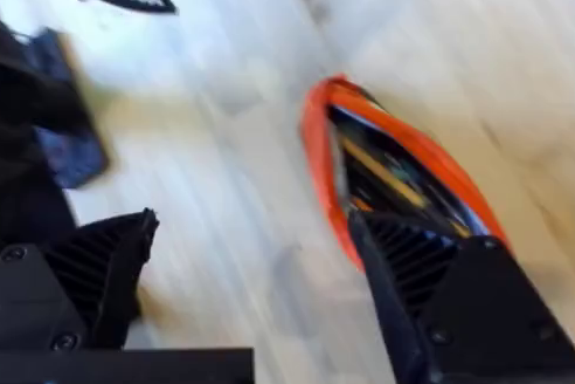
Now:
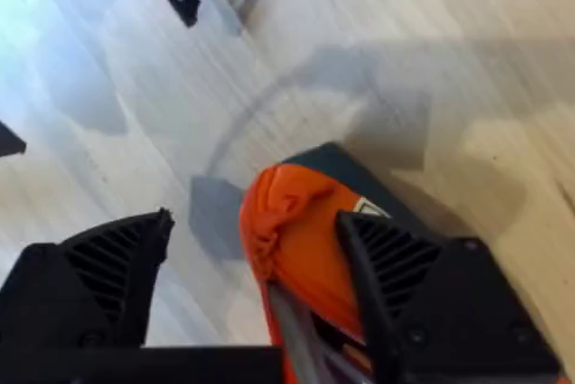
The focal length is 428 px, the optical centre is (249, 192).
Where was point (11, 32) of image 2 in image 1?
[183, 19]
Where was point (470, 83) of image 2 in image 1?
[438, 65]
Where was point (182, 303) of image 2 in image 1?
[246, 189]
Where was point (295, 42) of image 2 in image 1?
[345, 37]
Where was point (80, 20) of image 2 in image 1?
[226, 16]
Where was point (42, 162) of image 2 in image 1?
[178, 92]
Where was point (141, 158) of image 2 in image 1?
[242, 94]
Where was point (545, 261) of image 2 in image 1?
[477, 169]
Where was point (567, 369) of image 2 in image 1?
hidden
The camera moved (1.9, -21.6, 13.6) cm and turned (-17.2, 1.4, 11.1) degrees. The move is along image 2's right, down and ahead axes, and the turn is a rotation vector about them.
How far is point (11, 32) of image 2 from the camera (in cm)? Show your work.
Same point in image 1: (183, 19)
Lens distortion: small
Corrected for the turn = (183, 19) rotated by (17.2, -1.4, -11.1) degrees = (106, -136)
Parallax in y = -136 − 32 = -168 px
Pixels from centre = -136 − 192 = -328 px
Depth = (focal length × move down − pixels from centre × move ahead) / parallax = (428 × (-21.6) − (-328) × 13.6) / (-168) = (-9244.8 − (-4460.8)) / (-168) = -4784 / (-168) = 28.5 cm
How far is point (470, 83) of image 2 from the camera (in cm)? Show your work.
Same point in image 1: (438, 65)
Lens distortion: small
Corrected for the turn = (438, 65) rotated by (17.2, -1.4, -11.1) degrees = (410, -132)
Parallax in y = -132 − 83 = -215 px
Pixels from centre = -132 − 192 = -324 px
Depth = (focal length × move down − pixels from centre × move ahead) / parallax = (428 × (-21.6) − (-324) × 13.6) / (-215) = (-9244.8 − (-4406.4)) / (-215) = -4838.4 / (-215) = 22.5 cm
